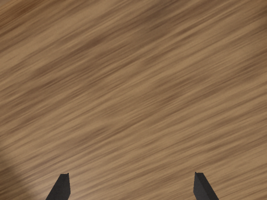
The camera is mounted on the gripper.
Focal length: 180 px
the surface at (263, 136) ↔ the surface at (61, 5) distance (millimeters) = 196
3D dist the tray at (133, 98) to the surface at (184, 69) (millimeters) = 47
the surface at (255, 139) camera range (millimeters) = 159
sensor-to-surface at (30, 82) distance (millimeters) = 149
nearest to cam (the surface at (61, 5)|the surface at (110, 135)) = surface at (61, 5)
